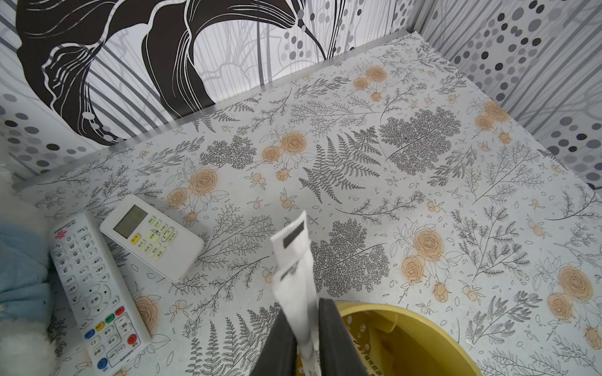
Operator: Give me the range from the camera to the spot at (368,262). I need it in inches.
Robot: The depth is 10.7 inches.
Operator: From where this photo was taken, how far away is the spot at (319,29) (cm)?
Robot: 38.6 centimetres from the camera.
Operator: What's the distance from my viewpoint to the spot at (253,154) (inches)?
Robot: Maybe 13.0 inches.
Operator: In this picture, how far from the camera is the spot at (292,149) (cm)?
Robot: 33.4 centimetres, roughly.
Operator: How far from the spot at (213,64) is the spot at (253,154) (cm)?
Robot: roughly 15.3 centimetres
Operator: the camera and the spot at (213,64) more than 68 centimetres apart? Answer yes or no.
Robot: no
